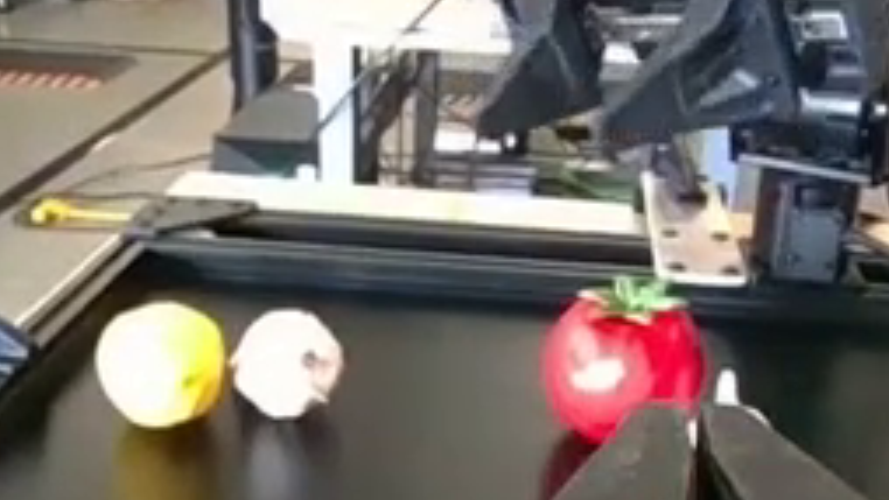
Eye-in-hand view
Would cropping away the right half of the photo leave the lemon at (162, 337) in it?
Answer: yes
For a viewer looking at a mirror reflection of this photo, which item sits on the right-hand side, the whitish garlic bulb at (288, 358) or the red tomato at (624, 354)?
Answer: the whitish garlic bulb
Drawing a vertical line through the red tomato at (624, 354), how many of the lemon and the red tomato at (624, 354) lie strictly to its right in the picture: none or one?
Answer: none
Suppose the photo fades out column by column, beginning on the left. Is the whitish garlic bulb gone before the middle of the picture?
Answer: yes
